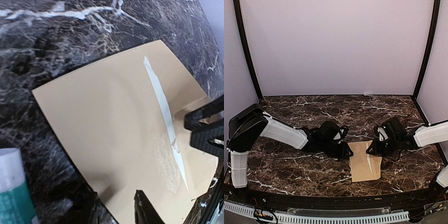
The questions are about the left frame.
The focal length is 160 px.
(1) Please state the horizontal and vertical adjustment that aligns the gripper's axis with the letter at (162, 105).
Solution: right 4.3cm, up 3.4cm
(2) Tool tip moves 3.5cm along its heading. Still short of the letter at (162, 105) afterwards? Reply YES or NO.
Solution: YES
